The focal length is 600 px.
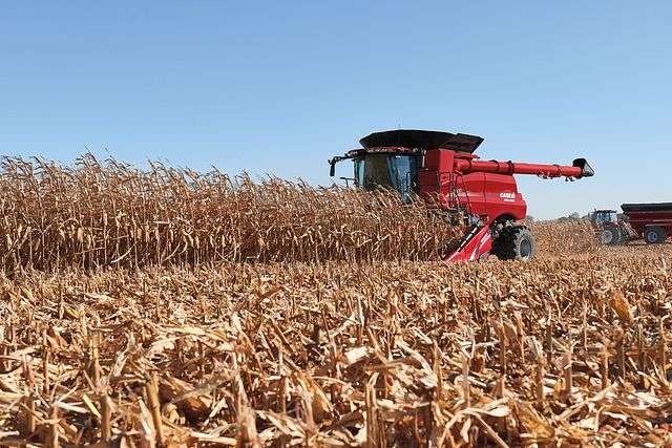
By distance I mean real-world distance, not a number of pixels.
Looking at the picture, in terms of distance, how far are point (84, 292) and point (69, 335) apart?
5.78 feet

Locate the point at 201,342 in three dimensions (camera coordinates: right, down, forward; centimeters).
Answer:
(-54, 47, 237)

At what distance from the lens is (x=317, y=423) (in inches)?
71.5

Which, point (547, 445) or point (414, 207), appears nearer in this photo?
point (547, 445)

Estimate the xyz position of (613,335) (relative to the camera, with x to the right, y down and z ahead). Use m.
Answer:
(1.32, 0.53, 2.83)

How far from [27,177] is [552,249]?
1833 cm

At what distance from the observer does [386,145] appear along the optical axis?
11.7m

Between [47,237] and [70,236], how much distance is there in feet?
1.12

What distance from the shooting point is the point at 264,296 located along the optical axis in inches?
131

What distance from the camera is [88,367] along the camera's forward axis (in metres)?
2.22

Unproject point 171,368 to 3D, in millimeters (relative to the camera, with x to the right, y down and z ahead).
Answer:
(-621, 547, 2254)

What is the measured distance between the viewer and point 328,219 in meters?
9.69

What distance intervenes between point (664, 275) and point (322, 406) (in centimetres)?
486

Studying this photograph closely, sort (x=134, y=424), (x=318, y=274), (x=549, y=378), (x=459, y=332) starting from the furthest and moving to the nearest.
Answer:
(x=318, y=274) → (x=459, y=332) → (x=549, y=378) → (x=134, y=424)

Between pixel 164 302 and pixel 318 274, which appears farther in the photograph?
pixel 318 274

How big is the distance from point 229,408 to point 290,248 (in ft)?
25.0

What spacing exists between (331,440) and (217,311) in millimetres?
2124

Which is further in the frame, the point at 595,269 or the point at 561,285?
the point at 595,269

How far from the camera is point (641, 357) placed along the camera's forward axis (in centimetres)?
255

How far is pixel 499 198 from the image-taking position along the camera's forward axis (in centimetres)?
1198

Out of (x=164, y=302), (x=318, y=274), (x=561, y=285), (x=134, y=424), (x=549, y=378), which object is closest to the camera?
(x=134, y=424)

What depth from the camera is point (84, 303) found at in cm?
423

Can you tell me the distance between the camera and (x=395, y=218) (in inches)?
403
